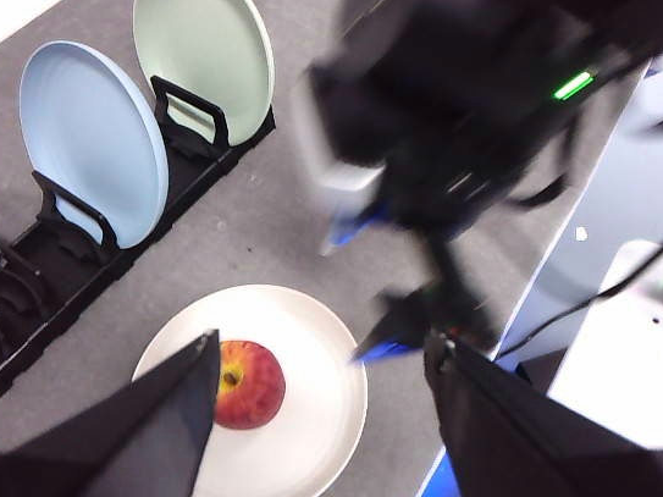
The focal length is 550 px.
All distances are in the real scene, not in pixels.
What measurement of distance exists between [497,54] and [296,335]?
0.353 metres

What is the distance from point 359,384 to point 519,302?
0.174 meters

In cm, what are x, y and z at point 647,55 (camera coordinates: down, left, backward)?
(-7.6, -12.4, -21.9)

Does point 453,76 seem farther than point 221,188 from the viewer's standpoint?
No

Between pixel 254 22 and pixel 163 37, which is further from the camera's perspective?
pixel 163 37

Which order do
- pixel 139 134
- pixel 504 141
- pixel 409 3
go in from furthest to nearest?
pixel 139 134 → pixel 504 141 → pixel 409 3

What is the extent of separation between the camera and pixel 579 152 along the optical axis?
0.623m

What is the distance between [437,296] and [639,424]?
0.282m

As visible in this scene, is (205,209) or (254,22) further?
(205,209)

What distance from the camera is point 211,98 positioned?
24.20 inches

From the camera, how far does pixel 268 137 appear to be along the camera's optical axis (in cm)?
65.7

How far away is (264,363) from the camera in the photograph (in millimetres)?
447

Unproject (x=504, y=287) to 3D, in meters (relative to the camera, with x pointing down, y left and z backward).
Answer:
(0.037, -0.166, -0.536)

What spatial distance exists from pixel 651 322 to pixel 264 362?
345mm

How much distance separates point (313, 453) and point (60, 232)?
341 mm

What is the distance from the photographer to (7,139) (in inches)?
26.74

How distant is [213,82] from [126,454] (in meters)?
0.576

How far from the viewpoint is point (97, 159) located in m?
0.549

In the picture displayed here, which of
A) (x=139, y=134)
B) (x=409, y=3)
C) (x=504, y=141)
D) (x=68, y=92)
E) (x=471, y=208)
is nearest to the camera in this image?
(x=409, y=3)

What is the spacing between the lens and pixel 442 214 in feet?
0.875

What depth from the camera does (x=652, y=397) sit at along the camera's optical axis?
471 mm

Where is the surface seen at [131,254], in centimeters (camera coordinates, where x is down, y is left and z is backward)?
(0.6, 20.4, -56.3)

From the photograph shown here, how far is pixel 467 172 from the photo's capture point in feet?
0.817
